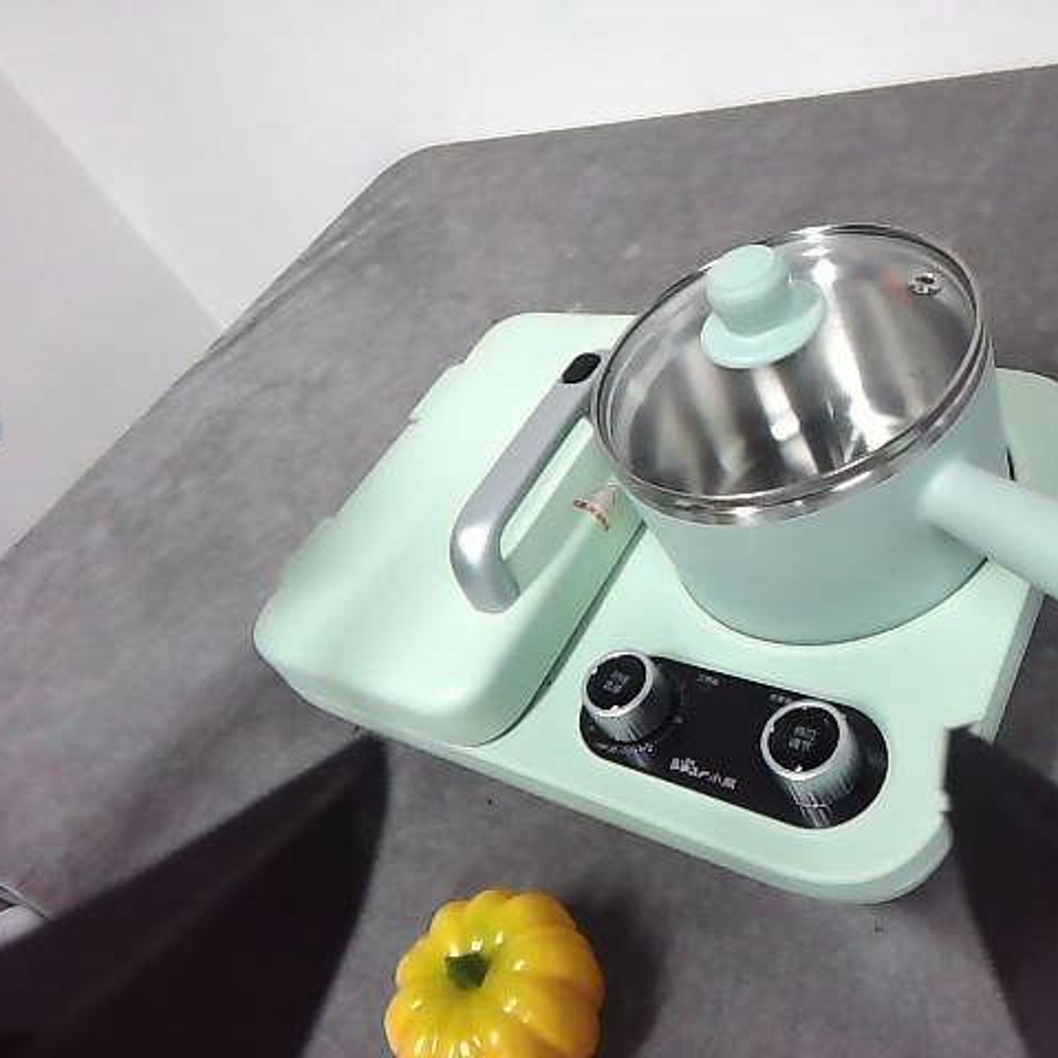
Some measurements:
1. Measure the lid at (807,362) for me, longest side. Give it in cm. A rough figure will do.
Roughly 15 cm
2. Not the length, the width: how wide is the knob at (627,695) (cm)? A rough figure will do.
Roughly 4 cm
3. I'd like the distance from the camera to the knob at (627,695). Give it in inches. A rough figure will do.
Roughly 16 in
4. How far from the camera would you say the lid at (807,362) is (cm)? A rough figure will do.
Roughly 37 cm
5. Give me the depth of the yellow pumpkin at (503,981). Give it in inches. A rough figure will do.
Roughly 14 in
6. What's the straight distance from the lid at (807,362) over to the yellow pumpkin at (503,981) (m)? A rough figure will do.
Roughly 0.25 m
